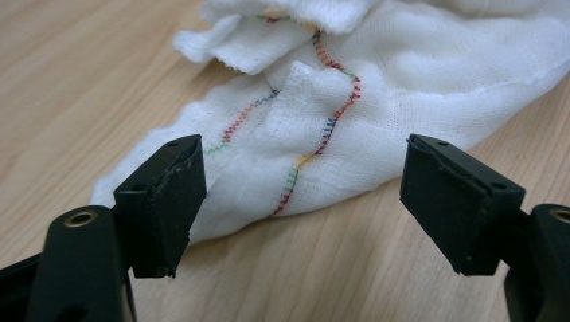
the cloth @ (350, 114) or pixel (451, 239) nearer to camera pixel (451, 239)
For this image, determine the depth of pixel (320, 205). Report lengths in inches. 4.7 inches
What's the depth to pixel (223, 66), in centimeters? 16.3 centimeters
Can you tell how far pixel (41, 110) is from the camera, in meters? 0.152 meters
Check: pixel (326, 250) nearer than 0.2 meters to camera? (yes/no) yes
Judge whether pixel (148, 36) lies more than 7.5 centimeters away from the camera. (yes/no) yes
